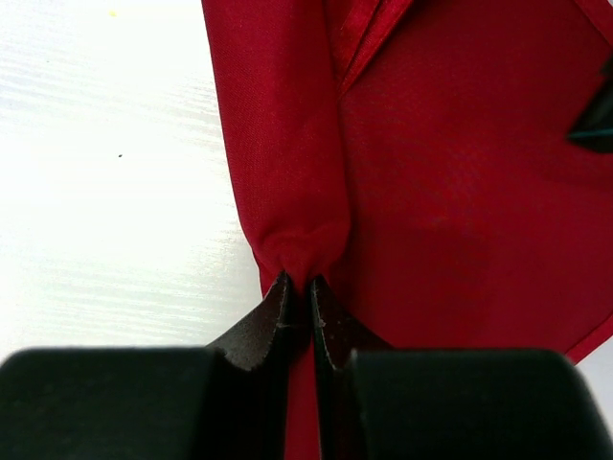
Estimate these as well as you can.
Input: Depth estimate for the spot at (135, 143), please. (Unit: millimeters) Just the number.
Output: 147
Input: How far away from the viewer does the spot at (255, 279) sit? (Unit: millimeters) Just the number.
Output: 163
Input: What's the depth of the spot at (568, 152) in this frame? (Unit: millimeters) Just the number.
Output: 157
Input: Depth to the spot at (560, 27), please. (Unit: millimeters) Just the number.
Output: 144
